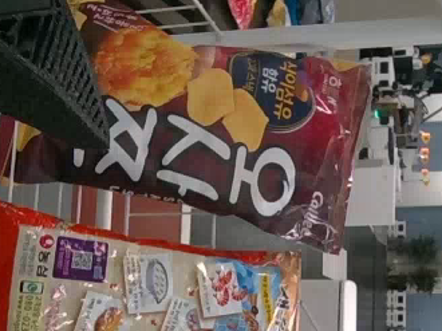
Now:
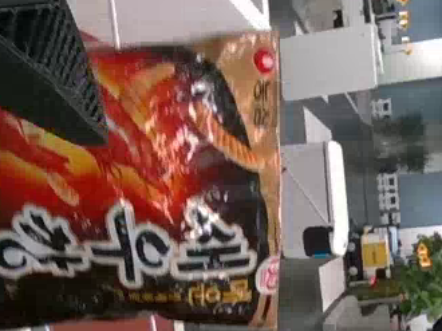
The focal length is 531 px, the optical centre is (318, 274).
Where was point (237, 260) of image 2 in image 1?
out of view
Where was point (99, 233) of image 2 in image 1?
out of view
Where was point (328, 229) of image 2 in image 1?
out of view
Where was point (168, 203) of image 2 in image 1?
out of view
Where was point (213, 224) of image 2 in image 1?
out of view
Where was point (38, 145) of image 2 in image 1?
out of view
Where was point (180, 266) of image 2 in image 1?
out of view
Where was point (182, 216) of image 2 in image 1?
out of view
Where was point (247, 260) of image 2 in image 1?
out of view
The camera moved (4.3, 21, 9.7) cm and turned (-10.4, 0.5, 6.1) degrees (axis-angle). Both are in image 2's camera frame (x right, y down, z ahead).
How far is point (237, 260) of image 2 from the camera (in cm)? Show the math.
Same point in image 1: out of view, so can't triangulate
Depth by eye ≈ 29.4 cm
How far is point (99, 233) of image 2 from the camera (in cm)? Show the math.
Same point in image 1: out of view, so can't triangulate
Depth by eye ≈ 26.8 cm
